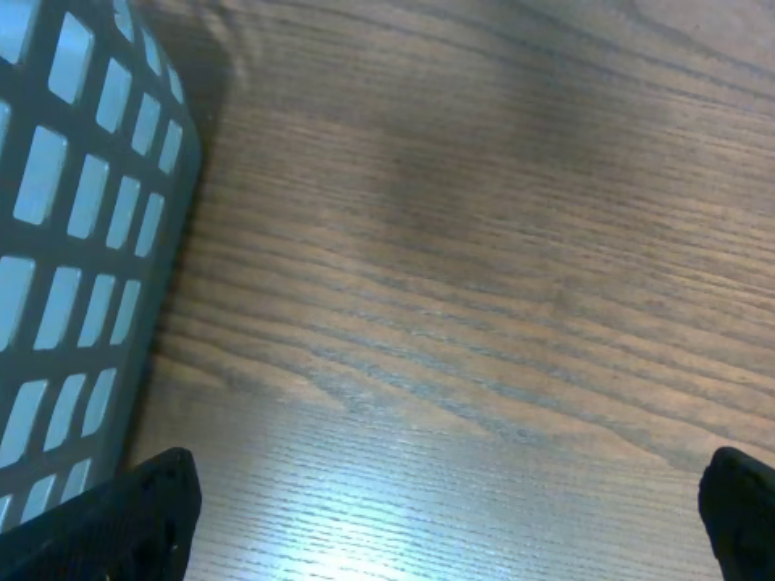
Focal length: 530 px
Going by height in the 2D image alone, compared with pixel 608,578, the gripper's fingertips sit higher.
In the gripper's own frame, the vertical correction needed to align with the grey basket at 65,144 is 4.5 cm up.
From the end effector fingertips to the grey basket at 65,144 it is 14.4 cm.
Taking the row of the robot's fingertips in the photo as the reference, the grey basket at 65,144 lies above it.
